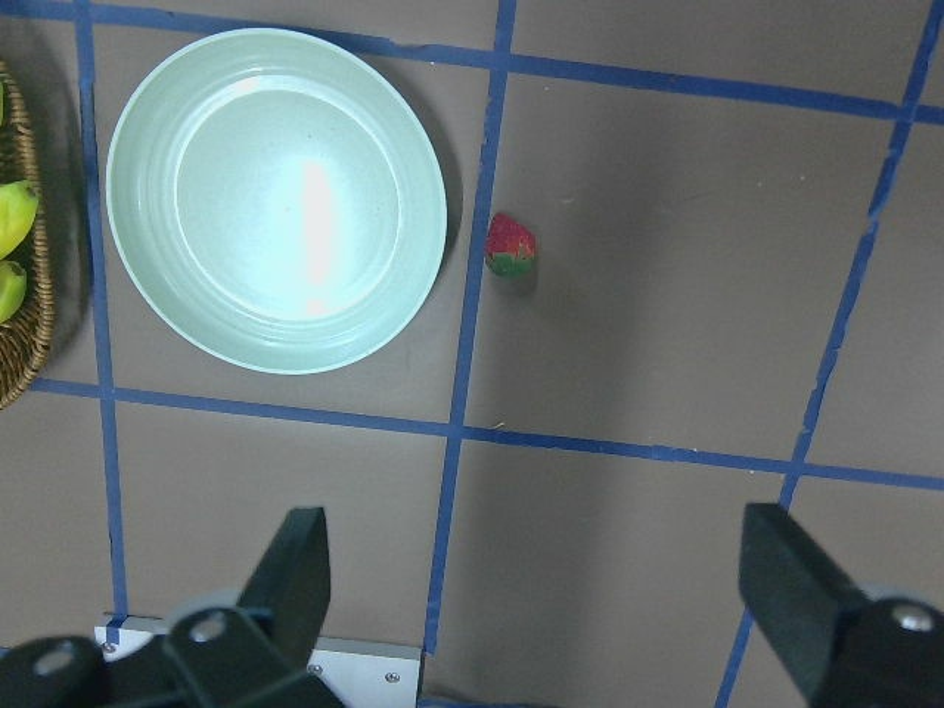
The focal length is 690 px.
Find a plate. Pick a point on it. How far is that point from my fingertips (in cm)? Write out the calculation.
Where the fingertips would meet: pixel (533, 518), depth ≈ 15.9 cm
Plate: pixel (276, 195), depth ≈ 41.4 cm
Forward = object depth − fingertip depth = 41.4 − 15.9 = 25.5 cm
Right of the fingertips ≈ -13.6 cm
Down from the fingertips ≈ -13.3 cm
Total distance = √(forward² + right² + down²) = √(25.5² + (-13.6)² + (-13.3)²) = 31.8 cm
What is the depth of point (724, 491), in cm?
48.5
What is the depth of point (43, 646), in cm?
9.3
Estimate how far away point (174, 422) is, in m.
0.472
